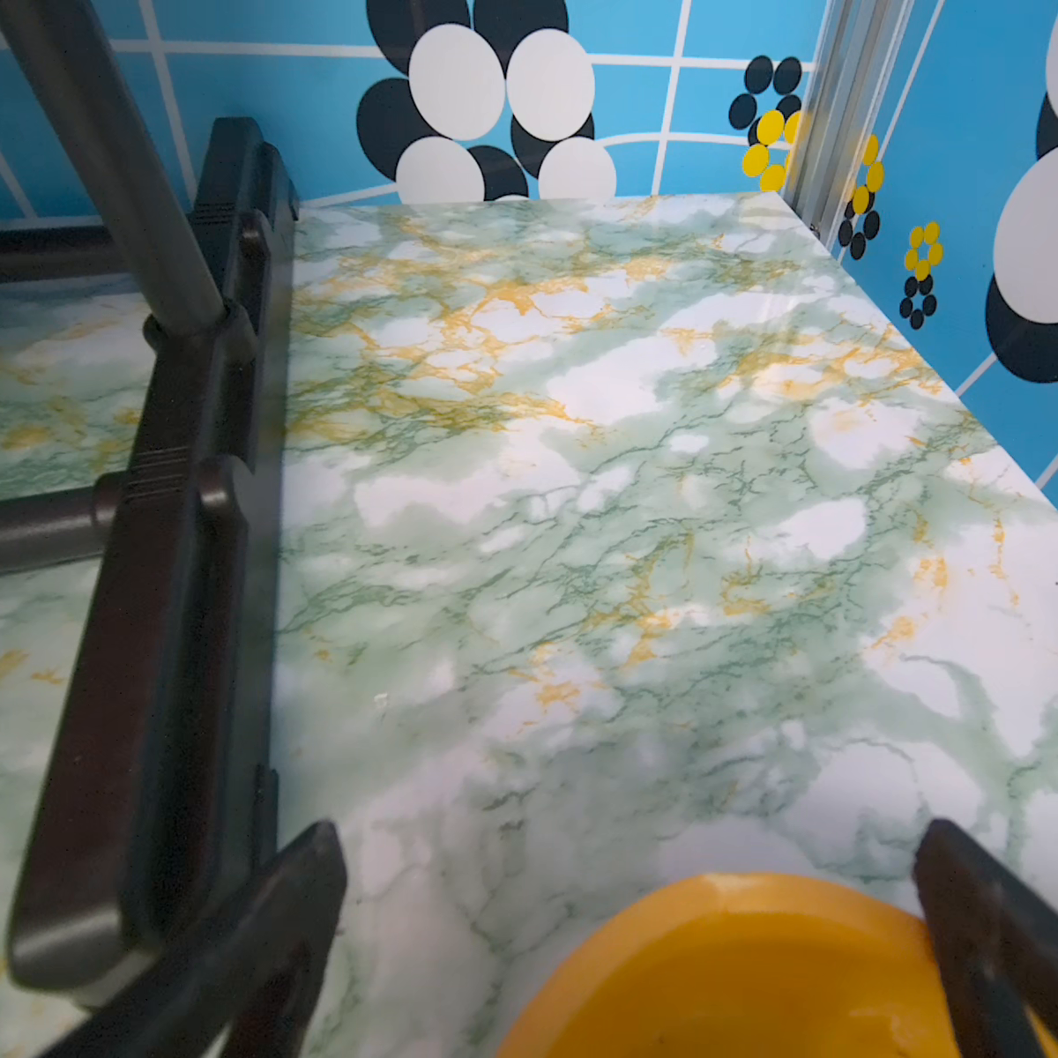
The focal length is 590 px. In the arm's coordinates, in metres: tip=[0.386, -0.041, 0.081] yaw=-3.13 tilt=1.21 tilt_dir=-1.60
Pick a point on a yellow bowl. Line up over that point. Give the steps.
Yellow bowl: at (719, 964)
Where the gripper would land: (591, 939)
Error right in the picture ≈ 0.019 m
Error up in the picture ≈ -0.011 m
Picture right, in the arm's axes = (cos(yaw), sin(yaw)) = (cos(-3.13), sin(-3.13)) = (-1.000, -0.012)
Picture up, in the arm's axes = (-sin(yaw), cos(yaw)) = (0.012, -1.000)
Move = error right × picture right + error up × picture up = 0.019 × (-1.000, -0.012) + (-0.011) × (0.012, -1.000) = (-0.019, 0.011) m
Goal = tip + move = (0.386, -0.041) + (-0.019, 0.011) = (0.367, -0.030) m
Length of the move = √((-0.019)² + 0.011²) = 0.022 m
Lined up before the move (within 0.02 m)? 0.022 ≥ 0.02, so no
